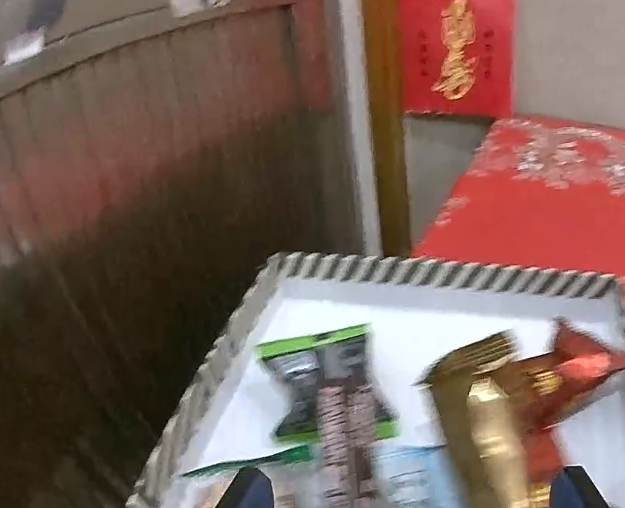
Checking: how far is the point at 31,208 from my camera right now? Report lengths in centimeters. 30 cm
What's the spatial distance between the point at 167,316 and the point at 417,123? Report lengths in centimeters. 53 cm
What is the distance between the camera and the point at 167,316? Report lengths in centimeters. 44 cm
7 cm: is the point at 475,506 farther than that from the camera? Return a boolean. true
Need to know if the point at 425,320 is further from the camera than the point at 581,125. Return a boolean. false
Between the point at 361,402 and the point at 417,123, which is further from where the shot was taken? the point at 417,123
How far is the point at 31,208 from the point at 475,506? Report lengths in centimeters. 33 cm
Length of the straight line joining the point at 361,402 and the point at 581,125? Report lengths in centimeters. 60 cm
